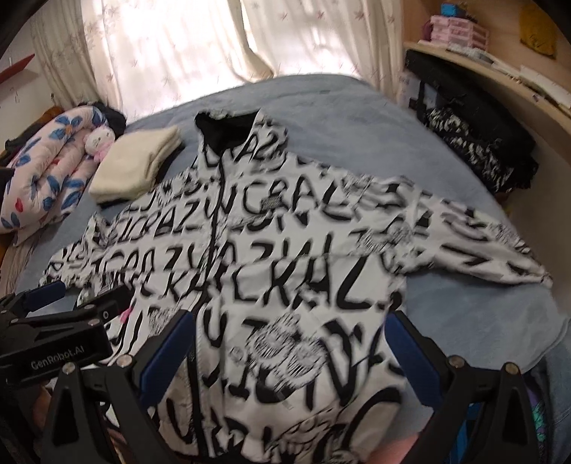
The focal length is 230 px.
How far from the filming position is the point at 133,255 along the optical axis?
24.7cm

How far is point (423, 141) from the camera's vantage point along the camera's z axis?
0.338 m

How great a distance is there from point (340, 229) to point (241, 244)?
102 mm

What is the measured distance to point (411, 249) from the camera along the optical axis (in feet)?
0.659

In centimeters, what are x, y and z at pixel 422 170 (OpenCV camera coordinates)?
(19.7, -9.1, 28.9)

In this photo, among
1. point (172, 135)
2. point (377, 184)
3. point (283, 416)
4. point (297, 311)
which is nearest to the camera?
point (283, 416)

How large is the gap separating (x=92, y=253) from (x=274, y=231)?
26.2 cm

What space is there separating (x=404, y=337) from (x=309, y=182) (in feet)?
0.739

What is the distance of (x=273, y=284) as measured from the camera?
20.2 centimetres

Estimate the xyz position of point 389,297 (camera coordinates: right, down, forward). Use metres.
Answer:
(0.087, 0.054, 0.177)

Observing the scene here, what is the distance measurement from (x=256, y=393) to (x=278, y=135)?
326 mm

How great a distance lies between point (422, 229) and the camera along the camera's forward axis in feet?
0.694

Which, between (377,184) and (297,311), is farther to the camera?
(377,184)

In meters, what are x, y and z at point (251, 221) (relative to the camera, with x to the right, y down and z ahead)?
(-0.037, -0.012, 0.254)

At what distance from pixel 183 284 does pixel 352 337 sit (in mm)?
165

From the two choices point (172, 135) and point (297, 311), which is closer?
point (297, 311)

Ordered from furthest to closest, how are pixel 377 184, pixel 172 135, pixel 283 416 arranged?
1. pixel 172 135
2. pixel 377 184
3. pixel 283 416

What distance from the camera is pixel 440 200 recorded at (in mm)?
240

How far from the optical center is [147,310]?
197 mm

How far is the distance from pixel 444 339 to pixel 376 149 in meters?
0.280

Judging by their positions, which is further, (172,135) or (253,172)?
(172,135)

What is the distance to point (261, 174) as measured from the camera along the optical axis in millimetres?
300

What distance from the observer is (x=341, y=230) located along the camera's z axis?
0.230 m
